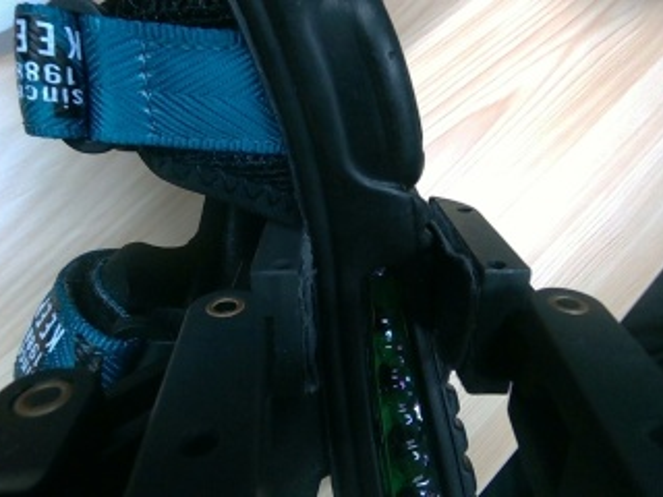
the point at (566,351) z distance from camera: 6.5 cm
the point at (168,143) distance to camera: 9.0 cm
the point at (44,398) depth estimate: 6.2 cm
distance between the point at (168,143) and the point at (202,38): 2.1 cm
